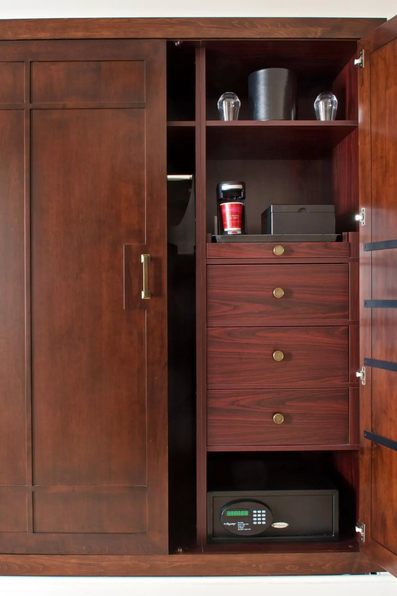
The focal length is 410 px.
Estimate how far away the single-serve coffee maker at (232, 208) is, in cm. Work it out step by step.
Edge pixels: (230, 181), (232, 234)
Physical size: about 19.7 cm
Size in pixels = sqrt((232 - 230)^2 + (234 - 181)^2) = 53 px
Distance from the camera = focal length * physical size / size in pixels = 410 * 19.7 / 53 = 152.4 cm
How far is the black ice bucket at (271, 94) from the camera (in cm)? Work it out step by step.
Edge pixels: (272, 67), (272, 120)
Physical size: about 18.9 cm
Size in pixels = 120 - 67 = 53 px
Distance from the camera = focal length * physical size / size in pixels = 410 * 18.9 / 53 = 146.2 cm
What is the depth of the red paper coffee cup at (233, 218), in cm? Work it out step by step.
Edge pixels: (231, 202), (231, 234)
Physical size: about 11.8 cm
Size in pixels = 234 - 202 = 32 px
Distance from the camera = focal length * physical size / size in pixels = 410 * 11.8 / 32 = 151.2 cm
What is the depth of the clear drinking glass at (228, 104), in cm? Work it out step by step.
Edge pixels: (228, 92), (228, 121)
Physical size: about 10.5 cm
Size in pixels = 121 - 92 = 29 px
Distance from the camera = focal length * physical size / size in pixels = 410 * 10.5 / 29 = 148.4 cm
